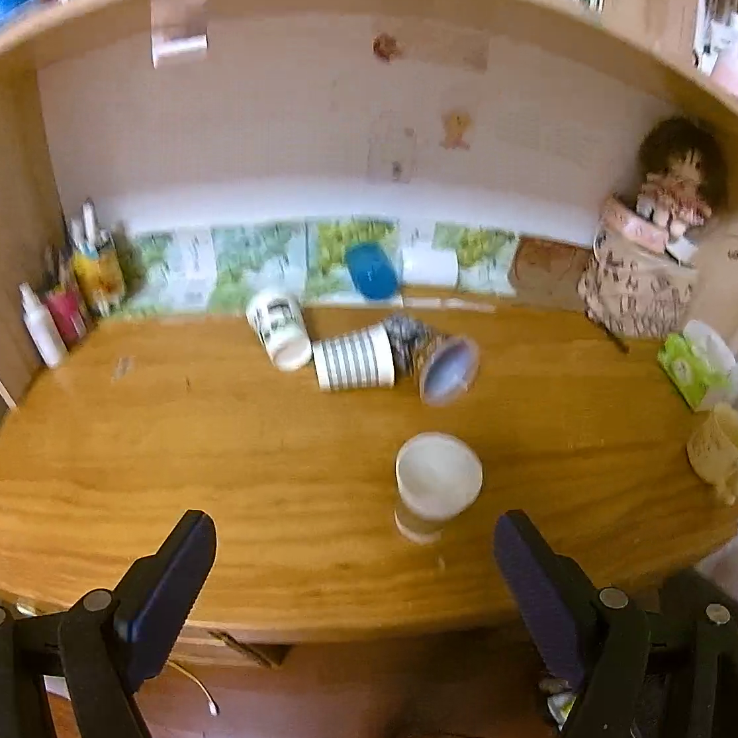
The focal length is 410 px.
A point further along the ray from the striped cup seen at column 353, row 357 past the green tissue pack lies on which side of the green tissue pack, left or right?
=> right
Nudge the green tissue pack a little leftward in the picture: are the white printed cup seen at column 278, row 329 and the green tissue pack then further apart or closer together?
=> closer together
